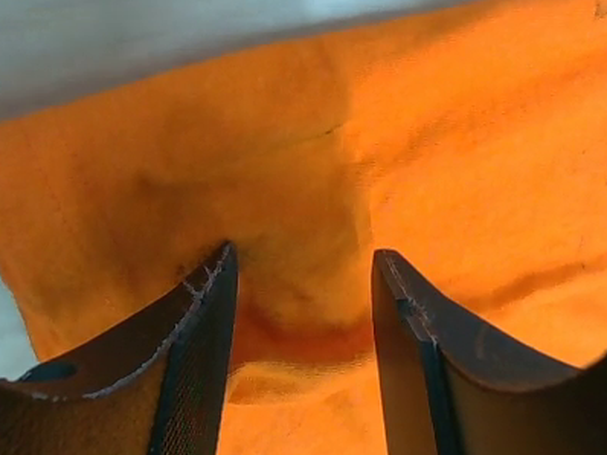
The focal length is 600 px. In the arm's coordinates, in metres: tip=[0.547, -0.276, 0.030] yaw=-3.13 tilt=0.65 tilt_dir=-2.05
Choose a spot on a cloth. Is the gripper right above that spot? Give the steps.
Cloth: pixel (578, 147)
Spot straight below the gripper: (301, 249)
Error right in the picture: about 0.085 m
Error up in the picture: about 0.020 m
Picture right, in the arm's axes = (cos(yaw), sin(yaw)) = (cos(-3.13), sin(-3.13)) = (-1.000, -0.012)
Picture up, in the arm's axes = (-sin(yaw), cos(yaw)) = (0.012, -1.000)
Move = error right * picture right + error up * picture up = 0.085 * (-1.000, -0.012) + 0.020 * (0.012, -1.000) = (-0.085, -0.021) m
New position = tip + move = (0.547, -0.276) + (-0.085, -0.021) = (0.462, -0.297) m
Length of the move = sqrt((-0.085)^2 + (-0.021)^2) = 0.088 m
Lined up (within 0.02 m)? 0.088 >= 0.02, so no
